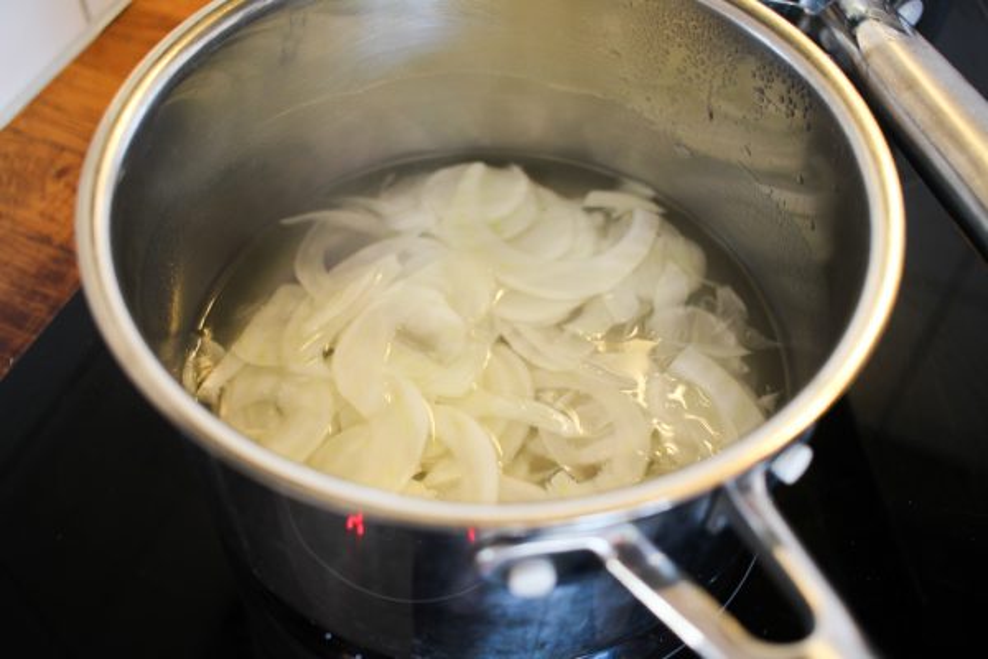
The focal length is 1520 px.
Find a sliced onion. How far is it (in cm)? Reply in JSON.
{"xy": [489, 341], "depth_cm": 40.9}
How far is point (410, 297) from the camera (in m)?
0.415
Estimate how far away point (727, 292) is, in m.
0.437
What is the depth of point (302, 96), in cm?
42.3
